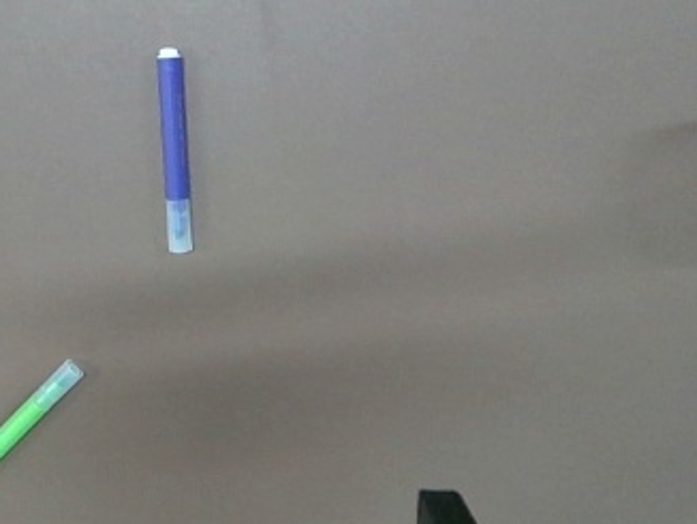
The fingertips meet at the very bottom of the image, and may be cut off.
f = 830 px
To line up with the green pen at (x=9, y=435), the gripper must shift left.
To be in line with the purple pen at (x=174, y=148), the fingertips should slide 0.024 meters to the left.
Ignoring sideways offset, the green pen at (x=9, y=435) is ahead of the fingertips along the tool axis by 0.395 meters.
